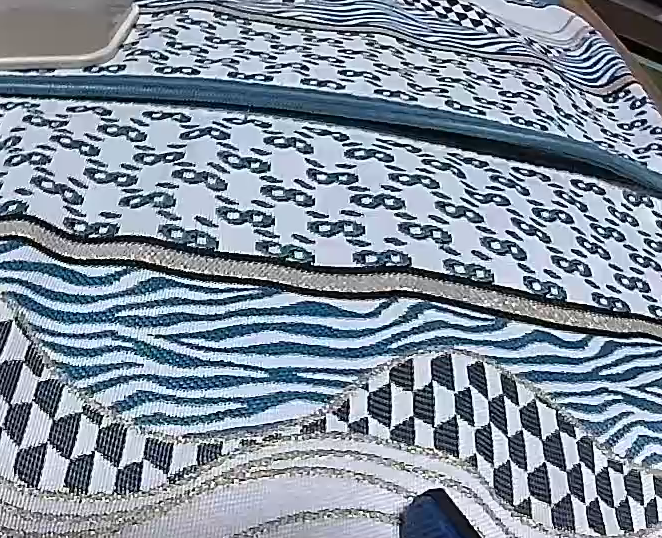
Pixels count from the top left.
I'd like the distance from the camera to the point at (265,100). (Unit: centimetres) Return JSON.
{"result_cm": 19.4}
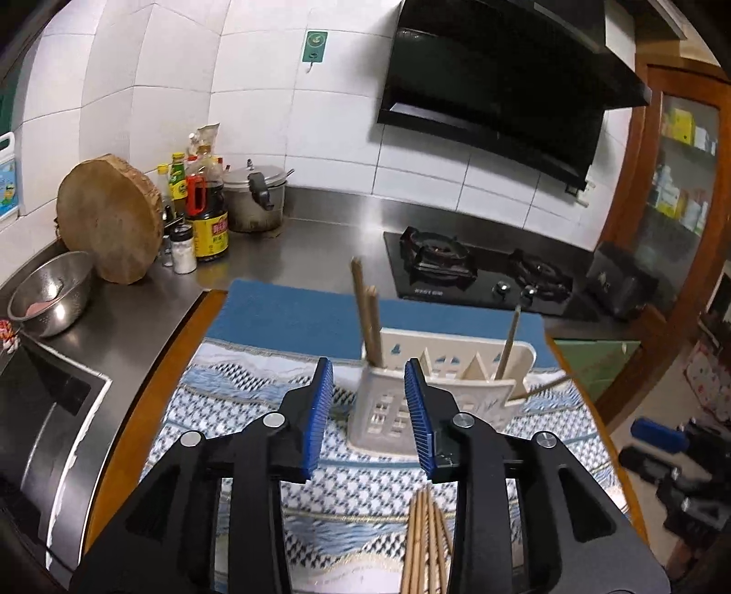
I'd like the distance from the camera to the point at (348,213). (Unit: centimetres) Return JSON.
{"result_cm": 97.8}
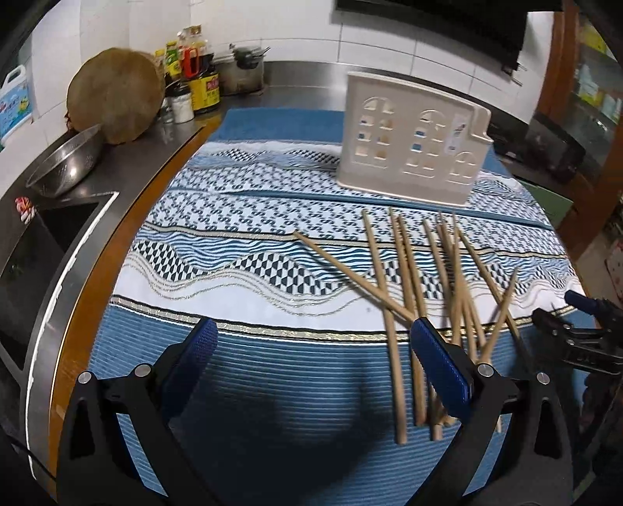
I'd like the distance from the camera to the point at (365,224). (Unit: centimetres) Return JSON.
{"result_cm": 25.8}
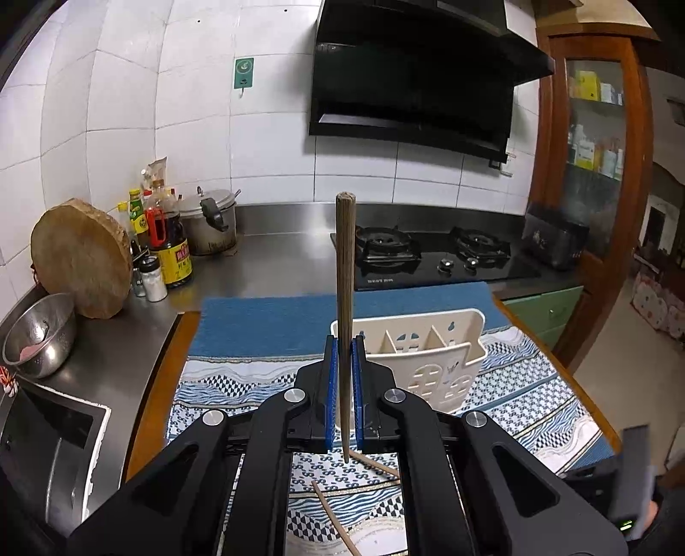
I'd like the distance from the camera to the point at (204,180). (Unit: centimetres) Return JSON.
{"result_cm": 86.2}
